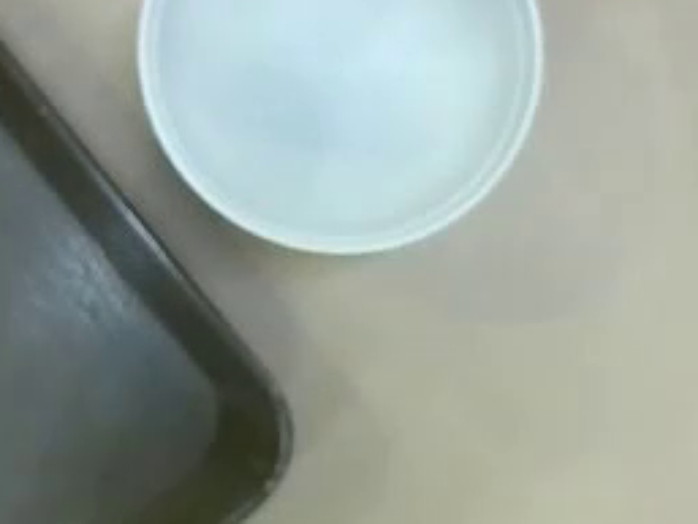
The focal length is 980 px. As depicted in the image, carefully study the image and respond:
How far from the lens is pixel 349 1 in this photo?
10.67 inches

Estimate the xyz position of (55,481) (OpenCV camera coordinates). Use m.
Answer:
(-0.092, 0.071, 0.298)

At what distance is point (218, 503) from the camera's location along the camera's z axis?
0.289m

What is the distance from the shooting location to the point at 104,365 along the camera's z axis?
29.6 cm

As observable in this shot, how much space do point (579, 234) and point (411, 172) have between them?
0.259 ft

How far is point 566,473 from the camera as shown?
0.329 meters

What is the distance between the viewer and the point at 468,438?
0.327 meters

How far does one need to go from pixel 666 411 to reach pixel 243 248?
0.155 meters

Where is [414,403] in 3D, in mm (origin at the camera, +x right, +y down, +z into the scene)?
(22, 47, 325)

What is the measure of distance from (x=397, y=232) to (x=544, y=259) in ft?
0.264

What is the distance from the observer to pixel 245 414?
28.9 cm

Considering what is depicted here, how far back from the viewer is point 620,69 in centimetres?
31.9

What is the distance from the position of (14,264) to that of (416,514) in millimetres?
156

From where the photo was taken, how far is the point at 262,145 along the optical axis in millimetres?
276

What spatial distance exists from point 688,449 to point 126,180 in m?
0.211

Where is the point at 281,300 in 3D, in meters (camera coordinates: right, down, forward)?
(-0.022, 0.012, 0.315)

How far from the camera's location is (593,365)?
0.326 metres

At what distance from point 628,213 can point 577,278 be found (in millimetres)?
28
